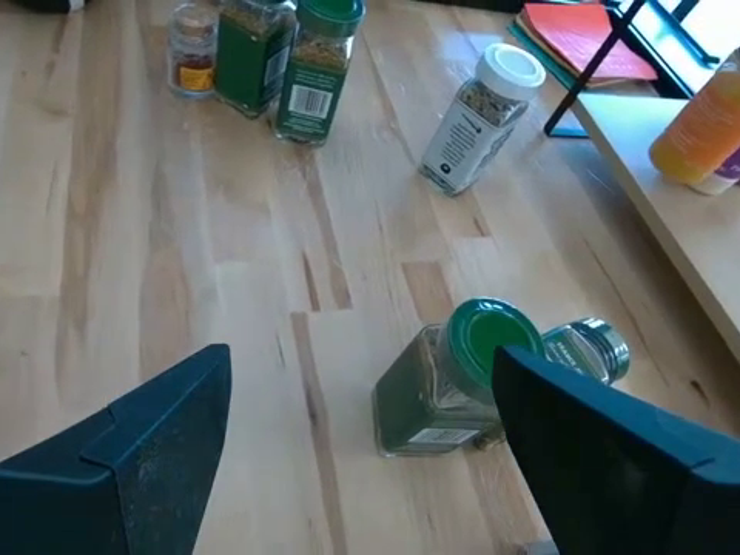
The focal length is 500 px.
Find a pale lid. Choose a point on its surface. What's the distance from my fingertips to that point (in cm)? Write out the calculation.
Where the fingertips would meet: at (366, 365), depth ≈ 10.9 cm
Pale lid: at (509, 68), depth ≈ 32.9 cm
Ahead = object depth - fingertip depth = 32.9 - 10.9 = 22.0 cm
Right of the fingertips ≈ 11.7 cm
Down from the fingertips ≈ -15.9 cm
Distance = √(ahead² + right² + down²) = √(22.0² + 11.7² + (-15.9)²) = 29.6 cm
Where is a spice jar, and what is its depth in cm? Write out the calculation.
Location: (316, 93)
Edges: (290, 63), (346, 75)
Size in pixels = √((346 - 290)² + (75 - 63)²) = 57 px
True size ≈ 4.0 cm
Depth = focal length · true size / size in pixels = 500 · 4.0 / 57 = 35.1 cm
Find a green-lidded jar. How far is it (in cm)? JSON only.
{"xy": [433, 392], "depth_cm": 21.9}
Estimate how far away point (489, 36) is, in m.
0.571
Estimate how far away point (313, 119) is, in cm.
37.9
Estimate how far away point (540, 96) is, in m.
0.525
